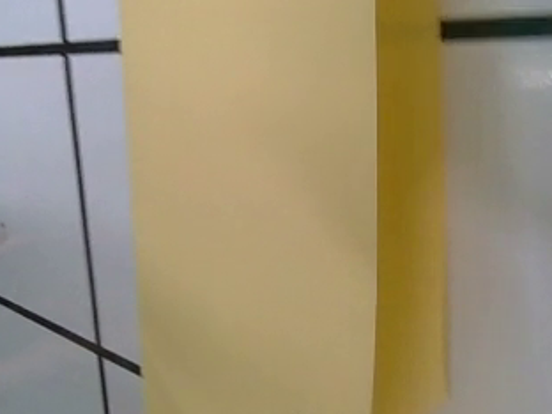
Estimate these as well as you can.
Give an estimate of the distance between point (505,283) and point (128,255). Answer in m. 0.118 m
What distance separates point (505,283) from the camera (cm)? 12.7 cm
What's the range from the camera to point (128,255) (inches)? 8.2 in
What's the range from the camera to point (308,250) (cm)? 14.7 cm
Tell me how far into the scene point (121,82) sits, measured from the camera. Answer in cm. 19.3 cm
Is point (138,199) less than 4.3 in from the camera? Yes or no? no
